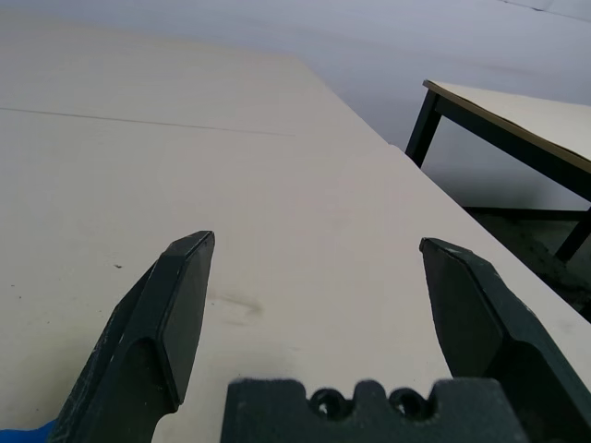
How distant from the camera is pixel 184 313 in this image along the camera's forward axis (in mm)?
90

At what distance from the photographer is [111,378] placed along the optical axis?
0.064m

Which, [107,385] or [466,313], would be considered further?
[466,313]

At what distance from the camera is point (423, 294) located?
212 millimetres

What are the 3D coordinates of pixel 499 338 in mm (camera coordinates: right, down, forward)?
(44, 25, 77)

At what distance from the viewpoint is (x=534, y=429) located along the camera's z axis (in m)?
0.071

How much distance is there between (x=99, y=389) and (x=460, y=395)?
61mm

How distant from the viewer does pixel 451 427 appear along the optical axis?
54 mm

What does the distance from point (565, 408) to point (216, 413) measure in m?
0.119

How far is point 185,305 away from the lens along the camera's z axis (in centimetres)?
9.1

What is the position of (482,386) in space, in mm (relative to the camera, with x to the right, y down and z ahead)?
(32, 27, 60)

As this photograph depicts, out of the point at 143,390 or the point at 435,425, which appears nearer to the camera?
the point at 435,425

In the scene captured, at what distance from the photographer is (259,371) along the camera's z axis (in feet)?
0.522

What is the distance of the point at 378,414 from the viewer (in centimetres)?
5.5

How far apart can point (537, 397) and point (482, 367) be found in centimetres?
1.3

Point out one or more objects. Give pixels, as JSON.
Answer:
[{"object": "eraser", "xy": [19, 434]}]
